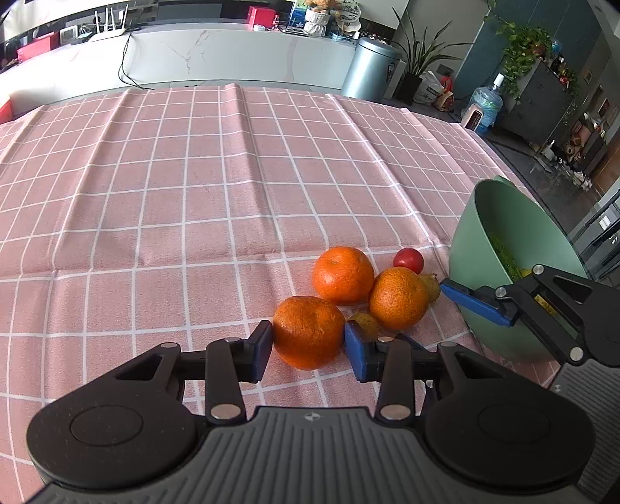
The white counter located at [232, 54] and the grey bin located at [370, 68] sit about 72.6 centimetres from each other.
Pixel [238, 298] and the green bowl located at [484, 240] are 18.0 centimetres apart.
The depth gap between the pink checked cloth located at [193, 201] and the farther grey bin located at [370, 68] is 102.3 centimetres.
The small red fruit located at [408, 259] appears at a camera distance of 23.1 centimetres.
